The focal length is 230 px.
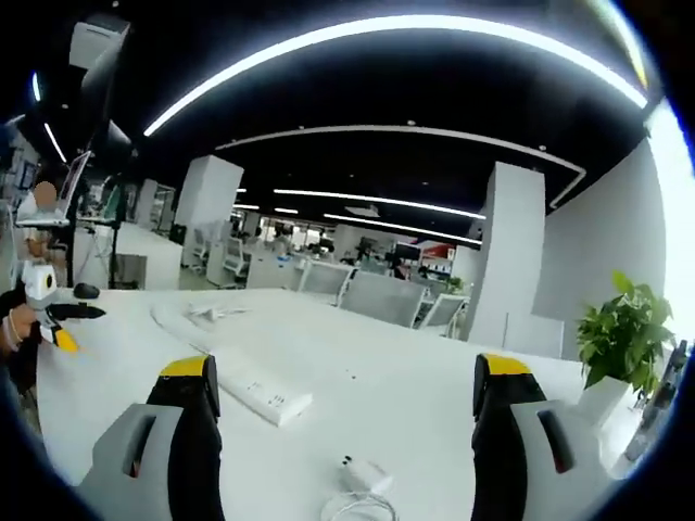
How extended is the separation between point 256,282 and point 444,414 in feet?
10.182

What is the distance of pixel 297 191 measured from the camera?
473.5cm

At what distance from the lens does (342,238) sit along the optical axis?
15.132ft

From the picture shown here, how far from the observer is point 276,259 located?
3.009 meters

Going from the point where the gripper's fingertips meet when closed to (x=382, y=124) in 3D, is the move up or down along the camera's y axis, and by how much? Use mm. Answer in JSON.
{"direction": "up", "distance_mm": 1709}

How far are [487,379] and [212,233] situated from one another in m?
4.565

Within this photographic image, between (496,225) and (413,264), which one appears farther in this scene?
(413,264)

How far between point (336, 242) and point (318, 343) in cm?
401.8

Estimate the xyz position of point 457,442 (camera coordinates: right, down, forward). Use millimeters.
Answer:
(185, 305, 256)

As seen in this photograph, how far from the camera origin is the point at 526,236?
84.12 inches

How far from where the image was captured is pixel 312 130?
282.4 centimetres

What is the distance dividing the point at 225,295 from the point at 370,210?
401.9 centimetres

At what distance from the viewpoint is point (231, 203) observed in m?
4.688

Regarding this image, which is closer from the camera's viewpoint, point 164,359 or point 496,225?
point 164,359

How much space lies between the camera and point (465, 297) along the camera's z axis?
1.662 m

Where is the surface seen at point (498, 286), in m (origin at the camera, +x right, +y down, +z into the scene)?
(1.795, 0.315, 2.263)

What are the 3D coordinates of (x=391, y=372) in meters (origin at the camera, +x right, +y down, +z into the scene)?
(0.112, 0.283, 0.516)

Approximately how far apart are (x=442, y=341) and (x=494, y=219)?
2.170m

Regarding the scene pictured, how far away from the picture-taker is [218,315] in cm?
58.4

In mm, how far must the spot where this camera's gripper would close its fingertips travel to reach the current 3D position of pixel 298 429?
248

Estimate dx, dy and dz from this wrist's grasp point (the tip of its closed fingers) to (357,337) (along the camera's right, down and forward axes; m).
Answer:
(0.028, 0.211, 0.627)

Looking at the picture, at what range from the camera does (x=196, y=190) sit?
390.4 centimetres

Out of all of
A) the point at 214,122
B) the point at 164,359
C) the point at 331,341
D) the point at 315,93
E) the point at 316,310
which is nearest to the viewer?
the point at 164,359

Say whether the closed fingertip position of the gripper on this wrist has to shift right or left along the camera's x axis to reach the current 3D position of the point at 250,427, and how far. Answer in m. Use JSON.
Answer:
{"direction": "left", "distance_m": 0.145}

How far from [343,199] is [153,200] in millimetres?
4870

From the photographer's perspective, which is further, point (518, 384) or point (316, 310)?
point (316, 310)

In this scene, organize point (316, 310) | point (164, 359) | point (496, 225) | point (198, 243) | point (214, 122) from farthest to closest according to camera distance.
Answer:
point (198, 243)
point (214, 122)
point (496, 225)
point (316, 310)
point (164, 359)
